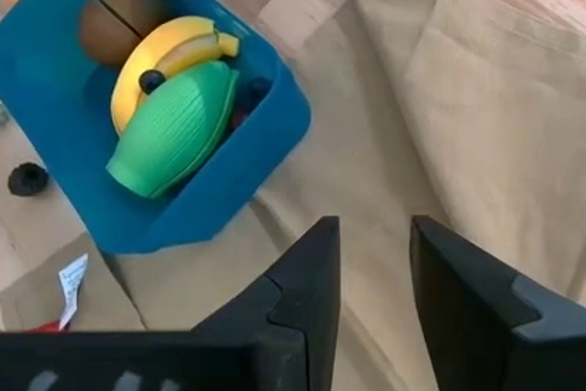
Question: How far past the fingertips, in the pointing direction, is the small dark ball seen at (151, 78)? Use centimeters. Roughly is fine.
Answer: about 17 cm

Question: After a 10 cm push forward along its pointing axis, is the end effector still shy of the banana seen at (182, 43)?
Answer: yes

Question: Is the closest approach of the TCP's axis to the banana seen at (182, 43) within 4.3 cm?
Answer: no

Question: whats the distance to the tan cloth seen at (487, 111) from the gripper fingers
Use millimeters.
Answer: about 158 mm

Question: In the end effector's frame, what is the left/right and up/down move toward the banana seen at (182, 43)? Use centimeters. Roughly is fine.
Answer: left by 10 cm, then up by 2 cm

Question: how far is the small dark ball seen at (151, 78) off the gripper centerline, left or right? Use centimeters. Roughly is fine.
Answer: left by 12 cm

